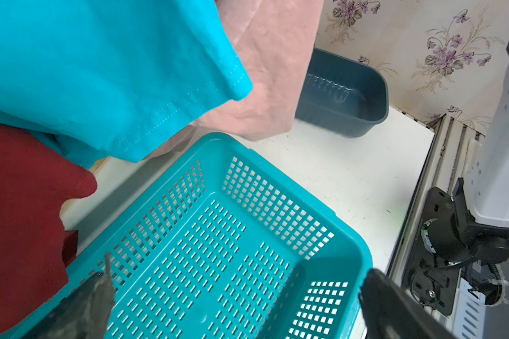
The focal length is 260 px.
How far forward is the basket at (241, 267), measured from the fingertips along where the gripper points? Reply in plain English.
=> In the gripper's forward direction, the gap from the tips to the basket at (241, 267) measures 0.201 metres.
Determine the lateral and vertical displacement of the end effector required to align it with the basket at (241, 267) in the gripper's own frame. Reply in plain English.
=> The in-plane displacement from the gripper axis to the basket at (241, 267) amounts to 0.005 metres to the right and 0.250 metres down.
